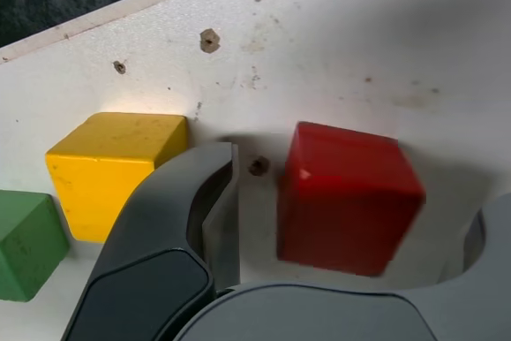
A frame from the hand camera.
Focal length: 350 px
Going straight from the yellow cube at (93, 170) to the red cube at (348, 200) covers 9 centimetres.
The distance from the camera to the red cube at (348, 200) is 11 centimetres.
